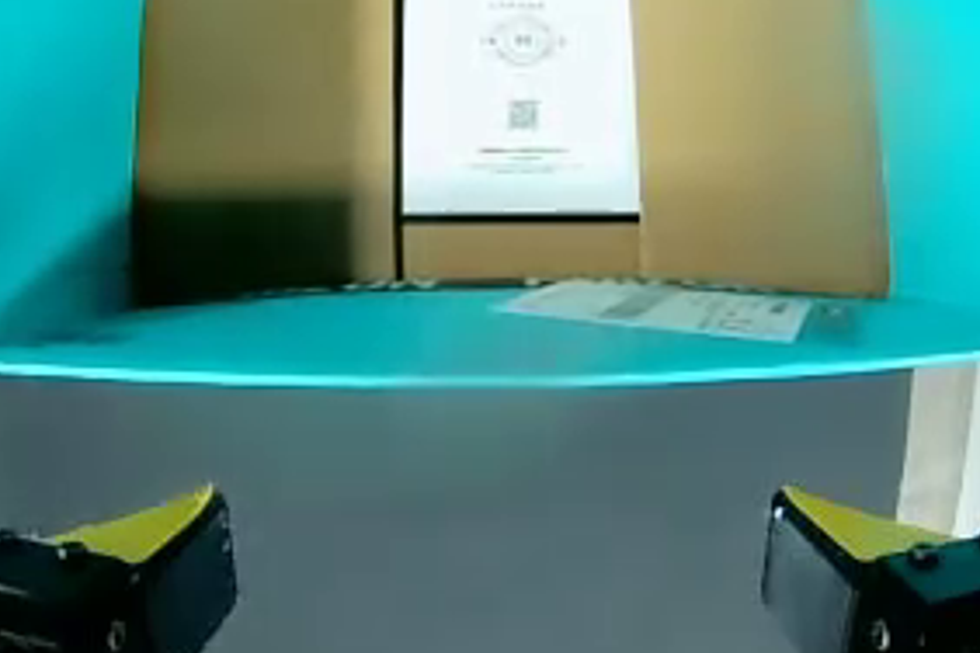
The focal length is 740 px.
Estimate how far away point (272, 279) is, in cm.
34.6
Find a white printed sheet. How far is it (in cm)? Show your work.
Location: (519, 50)
Edge pixels: (401, 59), (630, 59)
Size in the image = 630 − 401 = 229 px
Actual size ≈ 11.2 cm
Distance = focal length × actual size ÷ size in the image = 740 × 11.2 ÷ 229 = 36.2 cm
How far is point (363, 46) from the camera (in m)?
0.346
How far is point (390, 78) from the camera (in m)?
0.346
